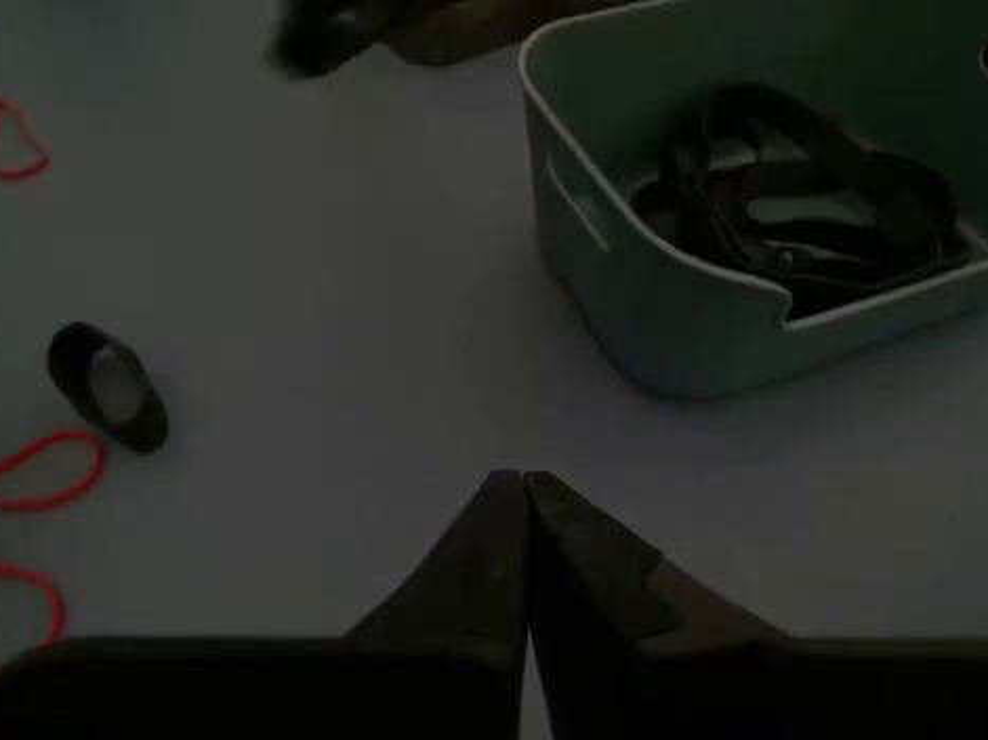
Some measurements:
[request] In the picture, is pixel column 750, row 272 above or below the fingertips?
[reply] above
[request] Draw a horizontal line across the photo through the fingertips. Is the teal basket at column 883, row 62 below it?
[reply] no
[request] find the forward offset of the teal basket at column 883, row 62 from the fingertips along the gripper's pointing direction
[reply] 23.9 cm
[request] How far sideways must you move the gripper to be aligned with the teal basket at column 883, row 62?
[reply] right by 17.8 cm
